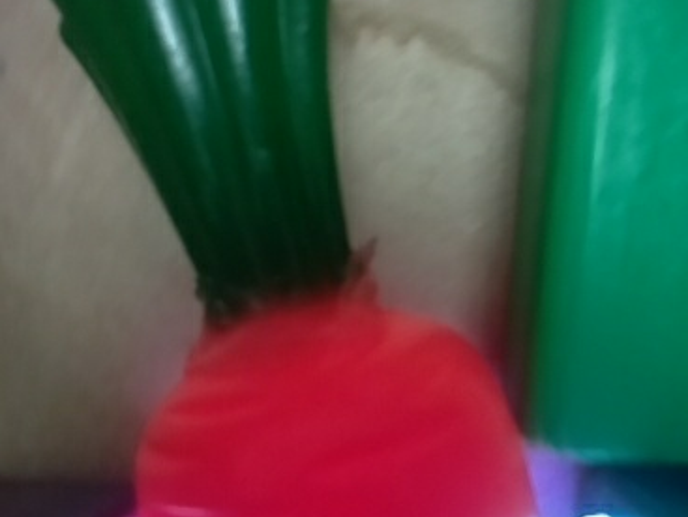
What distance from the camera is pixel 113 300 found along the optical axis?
0.055 m

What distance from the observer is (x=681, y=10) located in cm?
4.4

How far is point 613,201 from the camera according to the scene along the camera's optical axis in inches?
1.78

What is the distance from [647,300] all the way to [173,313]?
40 millimetres

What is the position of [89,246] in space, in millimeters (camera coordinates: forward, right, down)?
(55, -23, -1)

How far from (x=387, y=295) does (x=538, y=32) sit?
0.026 metres

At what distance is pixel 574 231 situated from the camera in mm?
46

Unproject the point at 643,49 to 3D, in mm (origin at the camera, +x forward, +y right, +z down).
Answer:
(45, 22, -15)

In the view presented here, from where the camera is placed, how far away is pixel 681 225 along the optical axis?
0.045 m

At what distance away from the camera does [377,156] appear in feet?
0.179

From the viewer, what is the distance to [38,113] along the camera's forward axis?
5.5cm

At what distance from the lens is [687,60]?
0.044 m

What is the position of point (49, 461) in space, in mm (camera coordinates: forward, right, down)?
(57, -28, 19)

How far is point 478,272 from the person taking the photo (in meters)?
0.055

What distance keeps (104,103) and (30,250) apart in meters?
0.015
